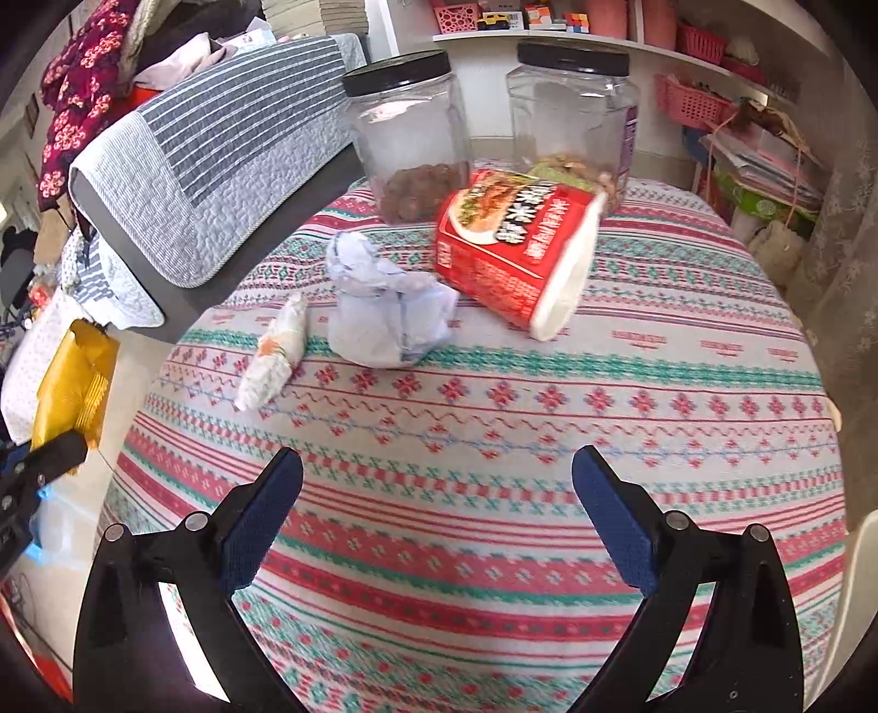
**Question:** Is the crumpled paper at <384, 307> narrow enough to fit in a gripper that opens to 10 centimetres? Reply YES or NO.
**Answer:** YES

**Question:** Versus the crumpled paper at <384, 307>, is the tipped red noodle cup at <516, 252> further right or further left in the image?
**Answer:** right

**Question:** right or left: where does the small white wrapper at <275, 351> have to go to get to the tipped red noodle cup at <516, 252>?
**Answer:** right

